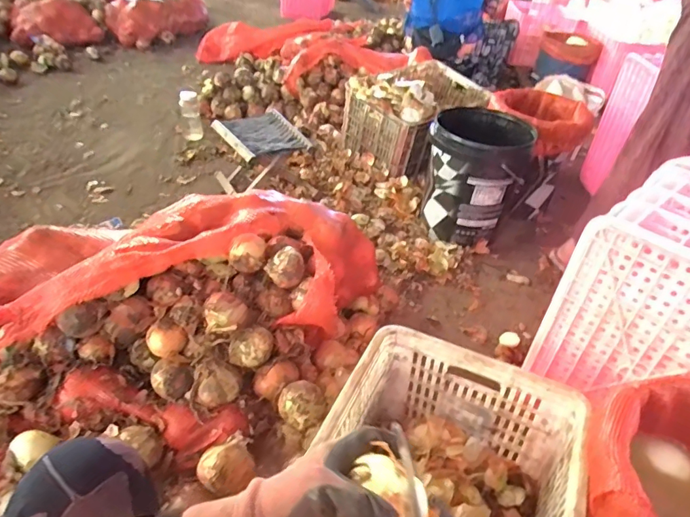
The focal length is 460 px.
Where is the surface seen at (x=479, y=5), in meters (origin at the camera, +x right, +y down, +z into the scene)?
(0.609, -1.146, 2.072)

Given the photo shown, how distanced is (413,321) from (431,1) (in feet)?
5.193

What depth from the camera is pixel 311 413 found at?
2.673ft

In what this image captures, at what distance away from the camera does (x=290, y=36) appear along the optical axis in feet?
8.244

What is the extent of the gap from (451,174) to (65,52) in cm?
195.3

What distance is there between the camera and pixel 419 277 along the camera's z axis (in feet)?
4.391

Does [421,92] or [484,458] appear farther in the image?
[421,92]

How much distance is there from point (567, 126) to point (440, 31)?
1006 millimetres

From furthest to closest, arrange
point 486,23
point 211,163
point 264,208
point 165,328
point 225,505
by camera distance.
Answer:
1. point 486,23
2. point 211,163
3. point 264,208
4. point 165,328
5. point 225,505

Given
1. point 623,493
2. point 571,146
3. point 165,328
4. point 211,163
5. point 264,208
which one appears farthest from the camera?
point 211,163

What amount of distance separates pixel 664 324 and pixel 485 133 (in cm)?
86.8

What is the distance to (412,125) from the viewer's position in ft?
5.084

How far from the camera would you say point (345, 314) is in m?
1.167

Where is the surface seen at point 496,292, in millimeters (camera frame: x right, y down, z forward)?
(439, 100, 1327)

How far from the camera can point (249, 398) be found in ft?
2.828

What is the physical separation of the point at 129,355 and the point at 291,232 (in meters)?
0.418

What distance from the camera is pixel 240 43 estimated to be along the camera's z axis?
241.2cm

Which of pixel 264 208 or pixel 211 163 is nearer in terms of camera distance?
pixel 264 208

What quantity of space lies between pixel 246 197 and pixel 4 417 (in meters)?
0.608

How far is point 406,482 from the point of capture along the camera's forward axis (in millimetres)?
381

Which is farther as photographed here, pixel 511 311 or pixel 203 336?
pixel 511 311

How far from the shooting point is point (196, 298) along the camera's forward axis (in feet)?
2.999

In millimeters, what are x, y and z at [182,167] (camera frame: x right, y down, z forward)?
(-604, -338, 1704)
